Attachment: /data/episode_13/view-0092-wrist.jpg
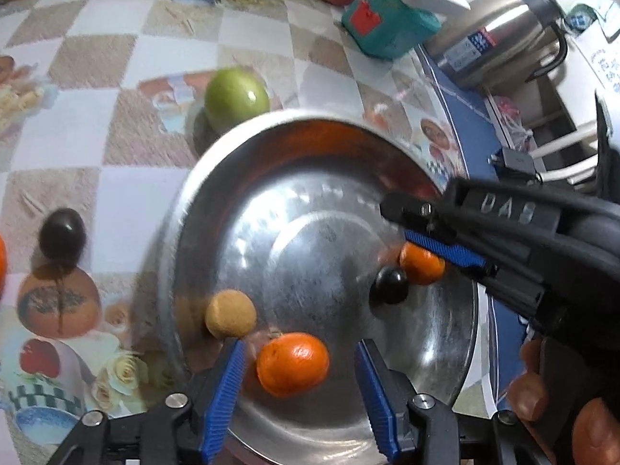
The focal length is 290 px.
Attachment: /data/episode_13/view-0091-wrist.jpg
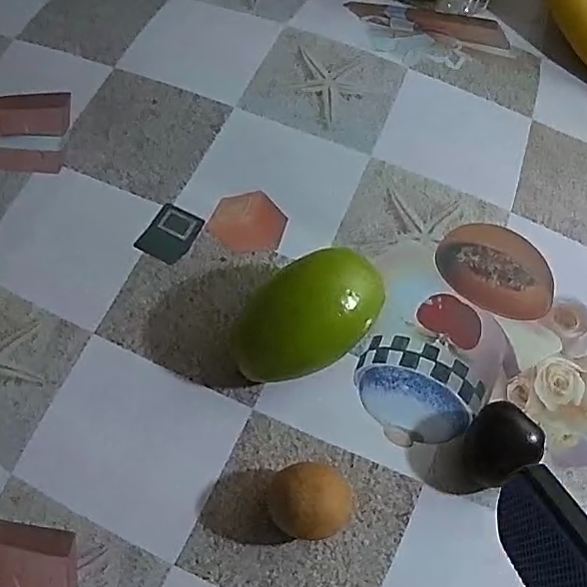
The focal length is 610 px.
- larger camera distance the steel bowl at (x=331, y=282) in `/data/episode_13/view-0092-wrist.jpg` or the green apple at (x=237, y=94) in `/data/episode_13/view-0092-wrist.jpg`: steel bowl
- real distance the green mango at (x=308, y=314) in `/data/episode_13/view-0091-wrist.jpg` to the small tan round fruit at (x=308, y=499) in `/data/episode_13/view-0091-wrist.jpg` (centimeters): 6
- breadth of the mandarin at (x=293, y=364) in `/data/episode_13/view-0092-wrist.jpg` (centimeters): 4
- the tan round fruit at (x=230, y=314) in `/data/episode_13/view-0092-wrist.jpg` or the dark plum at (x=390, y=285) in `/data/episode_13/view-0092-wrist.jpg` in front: tan round fruit
